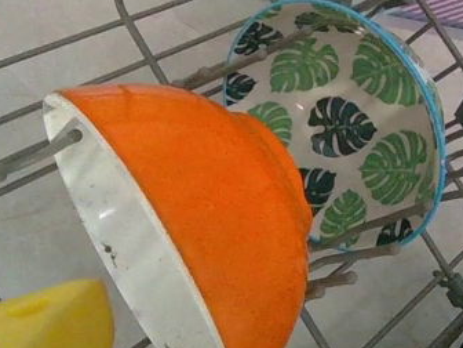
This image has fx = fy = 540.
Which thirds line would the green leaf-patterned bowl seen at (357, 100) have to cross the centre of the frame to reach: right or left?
Left.

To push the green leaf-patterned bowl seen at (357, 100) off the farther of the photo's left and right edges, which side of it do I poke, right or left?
Right.

